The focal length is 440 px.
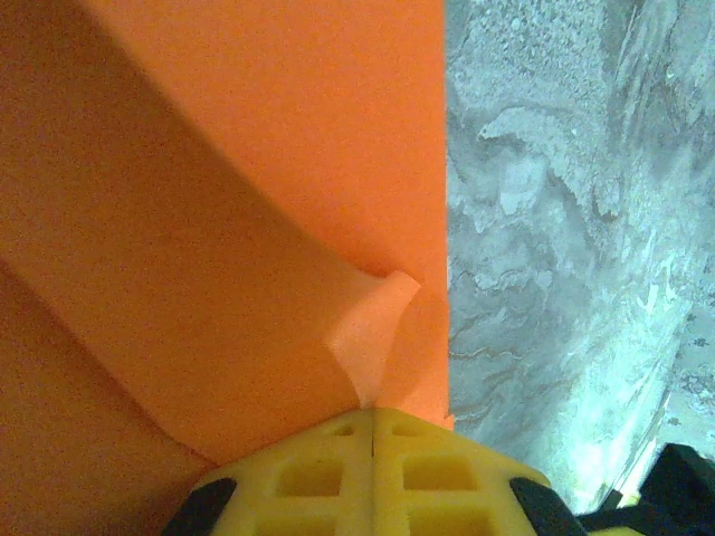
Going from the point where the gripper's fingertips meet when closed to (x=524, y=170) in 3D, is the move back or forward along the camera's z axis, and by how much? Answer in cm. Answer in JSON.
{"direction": "forward", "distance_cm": 2.1}

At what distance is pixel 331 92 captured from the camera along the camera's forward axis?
6.1 cm

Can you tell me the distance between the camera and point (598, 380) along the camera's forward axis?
0.24 meters

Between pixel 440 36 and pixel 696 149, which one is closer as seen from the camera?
pixel 440 36

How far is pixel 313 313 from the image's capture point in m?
0.07

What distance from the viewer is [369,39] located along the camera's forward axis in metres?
0.06

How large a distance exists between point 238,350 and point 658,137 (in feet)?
0.70

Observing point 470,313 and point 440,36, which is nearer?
point 440,36

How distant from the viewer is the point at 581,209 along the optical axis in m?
0.15

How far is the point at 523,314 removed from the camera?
0.456ft

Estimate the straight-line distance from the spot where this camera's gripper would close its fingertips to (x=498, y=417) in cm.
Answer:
7.4

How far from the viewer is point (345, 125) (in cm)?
6.5

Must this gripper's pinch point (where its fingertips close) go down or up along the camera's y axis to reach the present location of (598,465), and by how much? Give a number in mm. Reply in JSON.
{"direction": "down", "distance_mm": 110}

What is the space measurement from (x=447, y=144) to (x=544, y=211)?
0.186 feet

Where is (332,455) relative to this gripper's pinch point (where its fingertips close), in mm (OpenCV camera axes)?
(-6, -5, -22)

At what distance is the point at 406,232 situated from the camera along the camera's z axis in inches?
3.25

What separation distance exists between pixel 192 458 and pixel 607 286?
0.644ft

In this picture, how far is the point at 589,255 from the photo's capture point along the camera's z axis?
170 millimetres

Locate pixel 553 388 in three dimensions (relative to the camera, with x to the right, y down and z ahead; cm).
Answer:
(8.1, 5.1, 18.5)

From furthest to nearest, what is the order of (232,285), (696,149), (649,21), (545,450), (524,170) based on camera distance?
(696,149) → (545,450) → (649,21) → (524,170) → (232,285)

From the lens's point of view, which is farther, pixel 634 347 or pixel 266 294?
pixel 634 347

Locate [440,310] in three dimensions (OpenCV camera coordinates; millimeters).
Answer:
(18, 10, 100)

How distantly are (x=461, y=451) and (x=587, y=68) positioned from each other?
0.11 meters

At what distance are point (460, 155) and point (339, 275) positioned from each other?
4.0 cm

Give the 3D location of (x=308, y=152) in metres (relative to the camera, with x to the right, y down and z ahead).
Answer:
(-0.008, -0.016, 0.061)

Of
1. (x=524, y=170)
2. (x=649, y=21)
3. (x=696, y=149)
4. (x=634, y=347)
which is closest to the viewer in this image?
(x=524, y=170)
